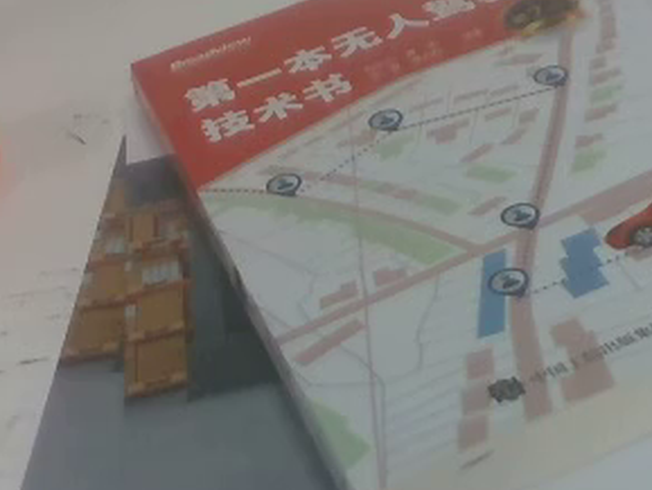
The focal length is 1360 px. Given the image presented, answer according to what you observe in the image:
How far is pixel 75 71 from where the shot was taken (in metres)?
0.54

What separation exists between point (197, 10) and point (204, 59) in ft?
0.30

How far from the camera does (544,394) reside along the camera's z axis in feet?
0.99

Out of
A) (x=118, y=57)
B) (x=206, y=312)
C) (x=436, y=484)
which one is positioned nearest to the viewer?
(x=436, y=484)

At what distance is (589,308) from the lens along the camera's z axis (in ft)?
1.06

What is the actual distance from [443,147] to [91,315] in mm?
113

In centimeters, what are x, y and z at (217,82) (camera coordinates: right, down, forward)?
(-3.5, -5.3, 46.1)

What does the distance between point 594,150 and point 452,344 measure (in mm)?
87

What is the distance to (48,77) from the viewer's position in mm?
540

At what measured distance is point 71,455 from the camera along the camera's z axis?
0.35 m

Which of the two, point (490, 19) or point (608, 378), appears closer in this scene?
point (608, 378)

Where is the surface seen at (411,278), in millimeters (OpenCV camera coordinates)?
(22, 9, 349)

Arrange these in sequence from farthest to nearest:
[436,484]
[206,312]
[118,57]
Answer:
[118,57] → [206,312] → [436,484]

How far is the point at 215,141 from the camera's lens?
1.411 ft

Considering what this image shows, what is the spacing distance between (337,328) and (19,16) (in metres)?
0.31

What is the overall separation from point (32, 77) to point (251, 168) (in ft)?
0.54

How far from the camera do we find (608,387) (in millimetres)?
300

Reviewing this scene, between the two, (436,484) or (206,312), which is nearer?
(436,484)

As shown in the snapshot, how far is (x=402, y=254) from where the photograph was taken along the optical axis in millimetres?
359

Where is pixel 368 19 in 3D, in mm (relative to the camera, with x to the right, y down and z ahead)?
(15, -77, 476)

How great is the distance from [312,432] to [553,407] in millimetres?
57

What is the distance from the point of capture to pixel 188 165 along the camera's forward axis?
421 mm

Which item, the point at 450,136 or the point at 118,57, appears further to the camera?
the point at 118,57
